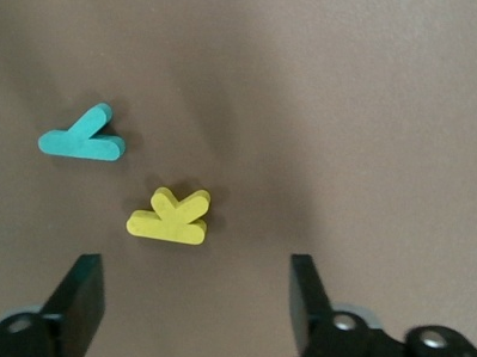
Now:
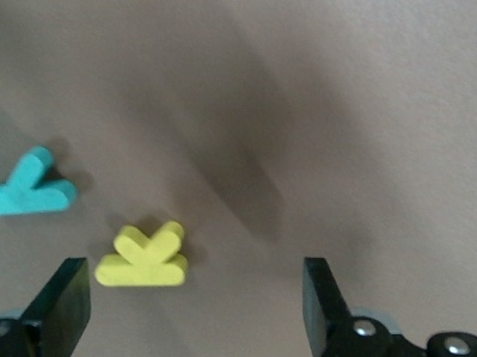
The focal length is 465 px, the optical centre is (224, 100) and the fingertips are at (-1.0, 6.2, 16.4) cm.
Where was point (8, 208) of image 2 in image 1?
[65, 151]
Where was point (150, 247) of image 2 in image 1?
[181, 208]
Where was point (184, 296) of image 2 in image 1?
[200, 256]
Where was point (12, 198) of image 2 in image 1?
[70, 143]
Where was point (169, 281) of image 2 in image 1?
[189, 240]
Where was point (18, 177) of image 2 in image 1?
[80, 126]
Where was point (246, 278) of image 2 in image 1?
[254, 250]
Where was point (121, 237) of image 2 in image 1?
[157, 193]
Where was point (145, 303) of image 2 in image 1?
[166, 256]
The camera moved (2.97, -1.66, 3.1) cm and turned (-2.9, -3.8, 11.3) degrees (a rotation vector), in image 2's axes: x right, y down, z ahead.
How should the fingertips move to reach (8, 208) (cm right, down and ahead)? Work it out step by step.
Match in image 1: (65, 151)
Lens distortion: small
Corrected for the turn = (65, 151) rotated by (2.9, 3.8, -11.3) degrees = (110, 153)
Disparity in x = 110 - 8 = 102 px
Pixels from centre = 110 - 224 = -114 px
Depth = (focal length · move right - pixels from centre · move ahead) / disparity = (465 · 2.97 - (-114) · 3.1) / 102 = (1381.05 - (-353.4)) / 102 = 1734.45 / 102 = 17.0 cm
Right of the camera = (x - centre x) · depth / focal length = (8 - 224) · 17.0 / 465 = -7.9 cm
Down from the camera = (y - centre y) · depth / focal length = (208 - 100) · 17.0 / 465 = 3.9 cm
From the fingertips = (right, down, depth) - fingertips = (-7.9, 3.9, 17.0) - (-1.0, 6.2, 16.4) = (-6.9, -2.3, 0.6) cm
Would the fingertips close on that exact spot? no
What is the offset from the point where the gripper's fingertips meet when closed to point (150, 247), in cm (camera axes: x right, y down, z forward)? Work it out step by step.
Match in image 1: (181, 208)
Lens distortion: small
Corrected for the turn = (181, 208) rotated by (2.9, 3.8, -11.3) degrees = (231, 187)
Disparity in x = 231 - 150 = 81 px
Pixels from centre = 231 - 224 = 7 px
Depth = (focal length · move right - pixels from centre · move ahead) / disparity = (465 · 2.97 - 7 · 3.1) / 81 = (1381.05 - 21.7) / 81 = 1359.35 / 81 = 16.8 cm
Right of the camera = (x - centre x) · depth / focal length = (150 - 224) · 16.8 / 465 = -2.7 cm
Down from the camera = (y - centre y) · depth / focal length = (247 - 100) · 16.8 / 465 = 5.3 cm
From the fingertips = (right, down, depth) - fingertips = (-2.7, 5.3, 16.8) - (-1.0, 6.2, 16.4) = (-1.7, -0.9, 0.4) cm
Would the fingertips close on that exact spot? yes
